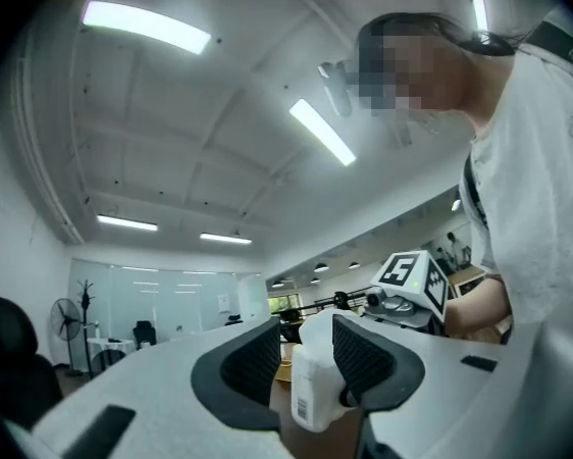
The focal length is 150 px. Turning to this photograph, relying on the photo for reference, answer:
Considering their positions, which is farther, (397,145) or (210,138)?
(397,145)

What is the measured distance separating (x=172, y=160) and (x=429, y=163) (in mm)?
5058

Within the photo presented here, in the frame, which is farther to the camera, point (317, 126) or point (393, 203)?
point (393, 203)

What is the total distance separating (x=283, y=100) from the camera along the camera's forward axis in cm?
194.4

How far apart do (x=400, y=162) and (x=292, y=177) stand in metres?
2.493

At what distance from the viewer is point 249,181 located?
10.828 ft

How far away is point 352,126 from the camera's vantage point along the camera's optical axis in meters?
2.437

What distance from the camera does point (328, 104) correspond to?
203.7 cm

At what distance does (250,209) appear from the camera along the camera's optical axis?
3.952m

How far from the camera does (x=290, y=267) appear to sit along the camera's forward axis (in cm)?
437.1

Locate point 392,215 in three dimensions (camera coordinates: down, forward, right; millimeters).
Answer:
(-322, 2828, 2223)

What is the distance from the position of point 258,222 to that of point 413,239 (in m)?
4.732

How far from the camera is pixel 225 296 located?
12.656 feet

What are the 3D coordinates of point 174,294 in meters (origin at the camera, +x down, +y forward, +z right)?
(1.467, 3.057, -2.656)

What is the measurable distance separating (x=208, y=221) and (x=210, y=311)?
232.2cm

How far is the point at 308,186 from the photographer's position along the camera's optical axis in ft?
12.513

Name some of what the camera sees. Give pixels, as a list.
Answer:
- container (318,381)

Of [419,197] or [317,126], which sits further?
[419,197]
